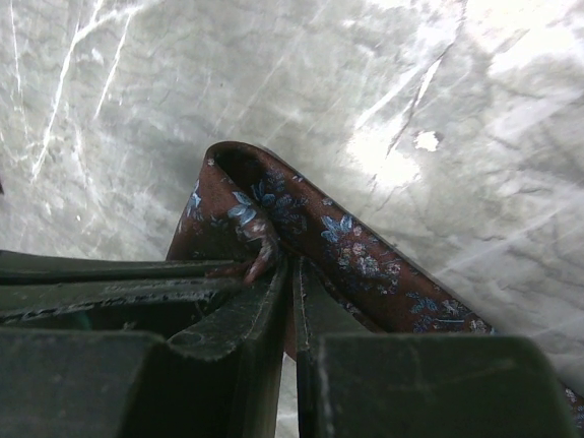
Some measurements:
closest to cam between the spot at (342, 49) and the spot at (15, 360)?
Answer: spot at (15, 360)
How far away does the spot at (170, 287) sit from the point where this was shot in cm?
Answer: 11.9
Camera-to-spot at (325, 90) range in cm?
Answer: 12.9
Which one is less deep in the scene, the spot at (513, 140) or the spot at (121, 128)?
Answer: spot at (513, 140)
